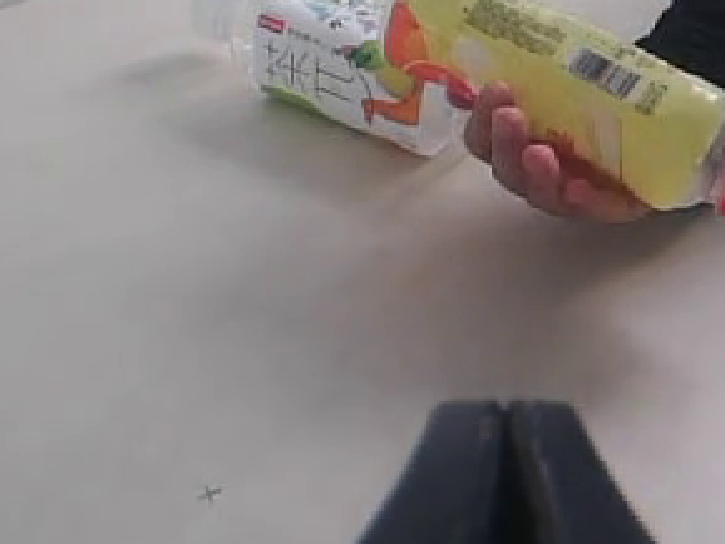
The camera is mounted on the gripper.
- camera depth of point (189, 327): 56.2cm
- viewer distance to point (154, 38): 75.7cm
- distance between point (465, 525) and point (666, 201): 39.4cm
